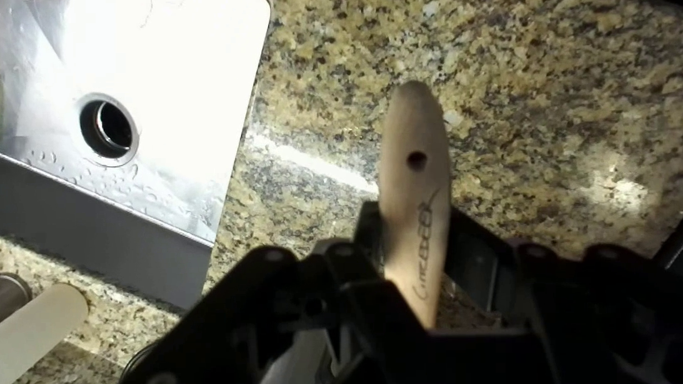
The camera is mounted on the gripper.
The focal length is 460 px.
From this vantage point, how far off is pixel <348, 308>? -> 10.2 cm or so.
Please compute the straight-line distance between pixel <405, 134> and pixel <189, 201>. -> I get 59.5 cm.
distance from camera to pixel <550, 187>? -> Roughly 41.7 cm.
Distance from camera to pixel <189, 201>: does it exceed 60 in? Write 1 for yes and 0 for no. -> 0
